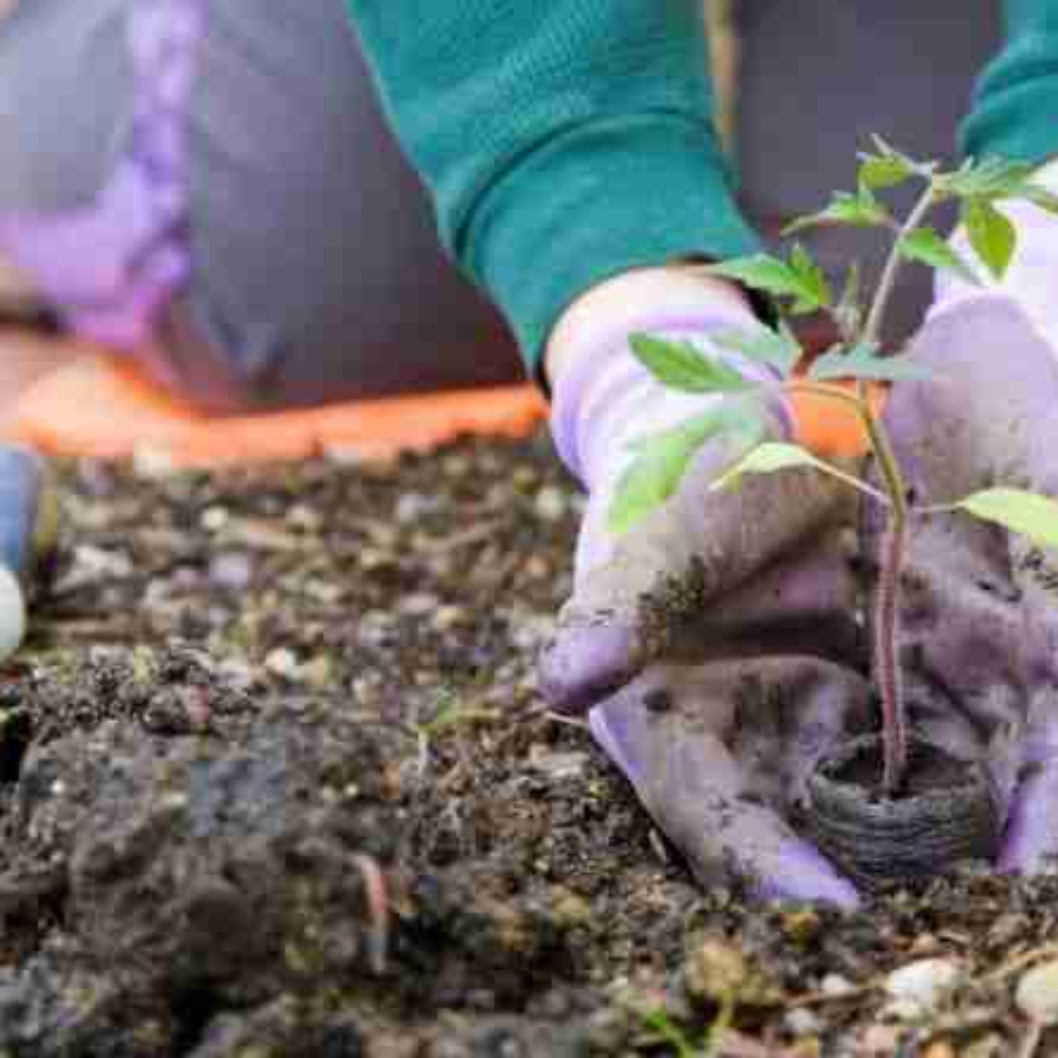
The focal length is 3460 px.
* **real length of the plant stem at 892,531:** 168 mm.
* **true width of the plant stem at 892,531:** 5 mm.
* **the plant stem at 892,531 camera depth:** 907 mm.
